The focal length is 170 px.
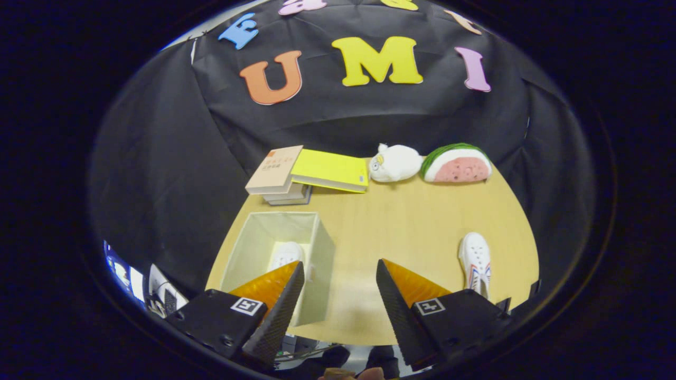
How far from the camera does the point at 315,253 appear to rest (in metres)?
0.311

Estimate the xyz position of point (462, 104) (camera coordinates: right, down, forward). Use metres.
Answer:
(0.571, -0.489, 0.542)

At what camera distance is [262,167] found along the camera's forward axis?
0.613m

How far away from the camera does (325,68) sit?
21.63 inches

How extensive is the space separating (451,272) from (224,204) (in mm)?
1201

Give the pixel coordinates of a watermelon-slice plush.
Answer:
[457,163]

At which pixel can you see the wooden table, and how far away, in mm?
(401,221), 478 mm

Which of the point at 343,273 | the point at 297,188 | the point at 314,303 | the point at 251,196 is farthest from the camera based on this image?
the point at 251,196

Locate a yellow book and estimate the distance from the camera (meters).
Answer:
(331, 170), 0.592 meters

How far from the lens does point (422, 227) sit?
0.446 metres

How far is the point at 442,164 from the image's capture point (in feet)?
1.652

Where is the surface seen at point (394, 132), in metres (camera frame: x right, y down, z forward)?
(0.244, -0.333, 0.736)

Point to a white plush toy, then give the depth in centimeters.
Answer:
(395,163), 54.5 centimeters

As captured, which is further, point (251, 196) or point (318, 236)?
point (251, 196)

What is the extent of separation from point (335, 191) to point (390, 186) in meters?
0.205

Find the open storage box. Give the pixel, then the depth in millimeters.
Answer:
[322,248], 356 millimeters

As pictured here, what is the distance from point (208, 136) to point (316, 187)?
80.3 centimetres

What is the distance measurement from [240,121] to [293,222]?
82.2 centimetres

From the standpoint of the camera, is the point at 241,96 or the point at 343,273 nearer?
the point at 343,273

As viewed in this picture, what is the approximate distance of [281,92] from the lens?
646 mm

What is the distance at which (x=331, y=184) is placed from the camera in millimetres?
567

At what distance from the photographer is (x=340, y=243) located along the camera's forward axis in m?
0.464
